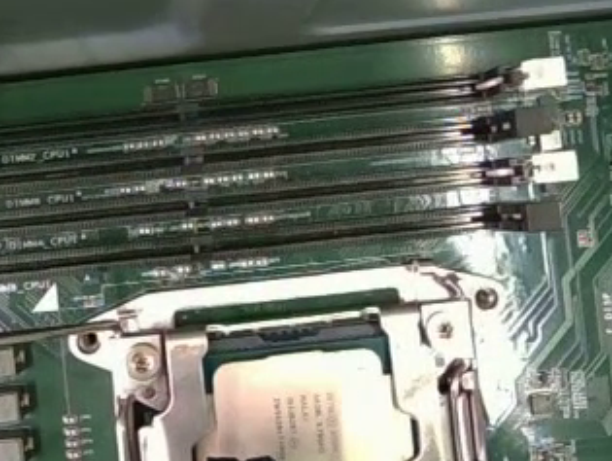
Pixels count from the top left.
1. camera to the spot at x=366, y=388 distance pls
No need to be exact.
Estimated at 18 centimeters.
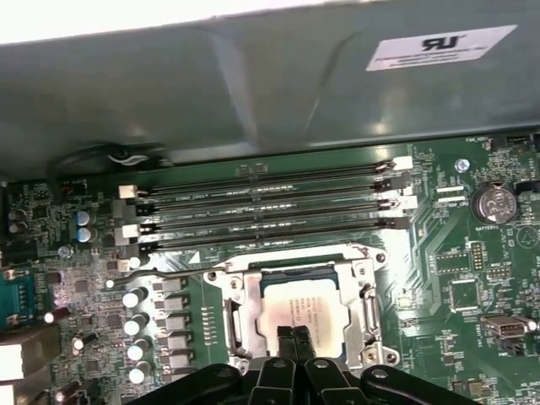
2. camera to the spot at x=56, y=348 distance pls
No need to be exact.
Estimated at 18 centimeters.
